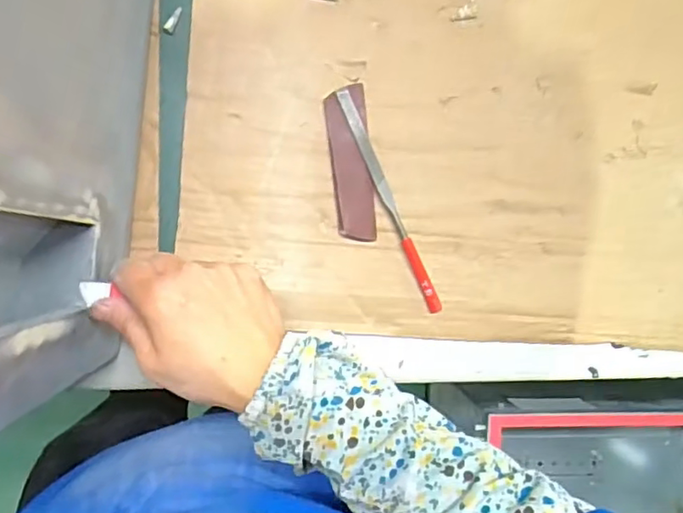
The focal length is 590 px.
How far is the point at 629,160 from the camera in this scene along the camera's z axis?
0.47 meters

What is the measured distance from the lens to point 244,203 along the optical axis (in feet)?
1.46

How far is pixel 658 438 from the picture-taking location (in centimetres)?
114.8

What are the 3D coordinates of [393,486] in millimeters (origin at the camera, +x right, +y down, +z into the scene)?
(26, 116, 298)

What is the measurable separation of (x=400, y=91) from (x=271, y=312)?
0.690 feet

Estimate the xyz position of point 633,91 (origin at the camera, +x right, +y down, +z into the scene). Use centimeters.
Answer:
(23.1, -13.1, 46.5)

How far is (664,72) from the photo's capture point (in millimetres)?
468

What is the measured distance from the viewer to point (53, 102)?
0.27m

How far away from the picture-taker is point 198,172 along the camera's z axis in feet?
1.44

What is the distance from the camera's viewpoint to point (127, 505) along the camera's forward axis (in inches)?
13.91

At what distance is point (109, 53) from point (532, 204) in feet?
1.04

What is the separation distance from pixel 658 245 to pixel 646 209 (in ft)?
0.10

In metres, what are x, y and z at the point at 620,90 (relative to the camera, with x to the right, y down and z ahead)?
(0.221, -0.131, 0.465)

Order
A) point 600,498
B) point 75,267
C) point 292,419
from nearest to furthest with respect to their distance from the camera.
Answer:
1. point 292,419
2. point 75,267
3. point 600,498

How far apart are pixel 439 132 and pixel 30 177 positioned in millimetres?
294

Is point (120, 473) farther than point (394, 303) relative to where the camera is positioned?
No

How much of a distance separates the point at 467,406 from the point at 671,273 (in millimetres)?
558

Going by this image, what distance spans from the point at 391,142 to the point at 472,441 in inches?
9.24

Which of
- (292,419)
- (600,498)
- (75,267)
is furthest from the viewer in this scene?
(600,498)

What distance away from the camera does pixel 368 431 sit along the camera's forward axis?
0.31 metres

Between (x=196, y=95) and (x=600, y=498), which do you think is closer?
(x=196, y=95)

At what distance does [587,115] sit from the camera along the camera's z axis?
464 mm
